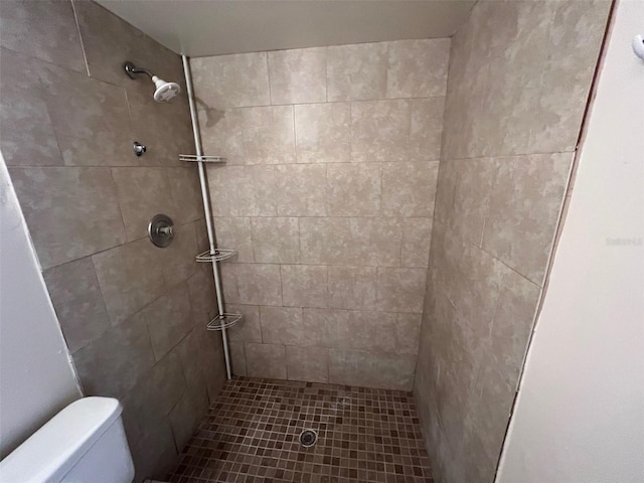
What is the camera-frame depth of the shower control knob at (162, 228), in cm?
122.7
